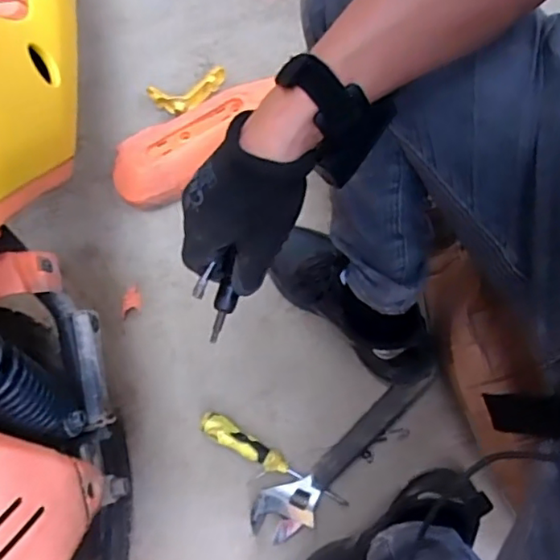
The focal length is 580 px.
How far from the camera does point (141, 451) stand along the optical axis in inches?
29.73

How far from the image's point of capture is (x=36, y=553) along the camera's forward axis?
42.0cm

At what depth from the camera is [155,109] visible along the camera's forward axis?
909mm

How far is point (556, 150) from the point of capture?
0.419 meters

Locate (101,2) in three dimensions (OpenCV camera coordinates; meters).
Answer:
(-0.288, -0.447, 0.940)

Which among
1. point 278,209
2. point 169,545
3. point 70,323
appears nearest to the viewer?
point 278,209

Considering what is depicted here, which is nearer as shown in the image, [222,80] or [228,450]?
[228,450]

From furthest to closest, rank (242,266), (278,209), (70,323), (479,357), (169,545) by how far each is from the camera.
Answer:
(169,545) → (479,357) → (70,323) → (242,266) → (278,209)

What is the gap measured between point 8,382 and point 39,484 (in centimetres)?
8.2

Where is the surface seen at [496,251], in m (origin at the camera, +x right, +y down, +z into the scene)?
(0.180, -0.024, 0.485)

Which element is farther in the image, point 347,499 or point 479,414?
point 347,499

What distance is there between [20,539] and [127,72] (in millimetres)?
718

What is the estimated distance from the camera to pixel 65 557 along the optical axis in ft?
1.437

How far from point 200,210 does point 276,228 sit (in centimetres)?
5.3

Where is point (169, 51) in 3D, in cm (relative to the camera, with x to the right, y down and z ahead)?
(-17.5, -36.1, 92.2)

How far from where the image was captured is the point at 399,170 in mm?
523

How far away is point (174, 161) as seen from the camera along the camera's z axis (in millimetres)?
817

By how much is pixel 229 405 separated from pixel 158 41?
585mm

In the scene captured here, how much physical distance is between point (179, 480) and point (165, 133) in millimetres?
472

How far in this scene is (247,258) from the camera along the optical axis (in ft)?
1.347

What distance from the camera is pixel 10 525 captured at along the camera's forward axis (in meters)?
0.409

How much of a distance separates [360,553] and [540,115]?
478 mm

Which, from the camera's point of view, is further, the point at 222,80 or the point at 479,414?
the point at 222,80
